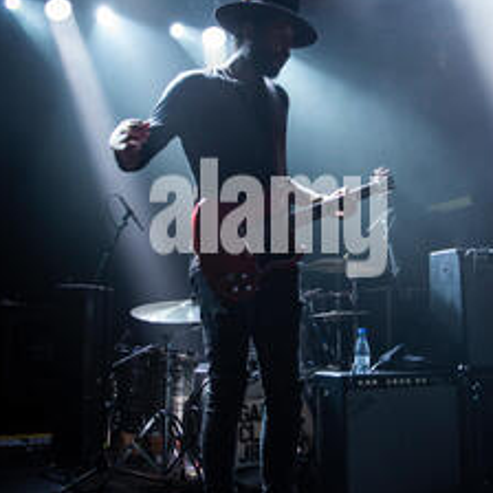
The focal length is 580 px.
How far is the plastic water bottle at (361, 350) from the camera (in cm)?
364.1
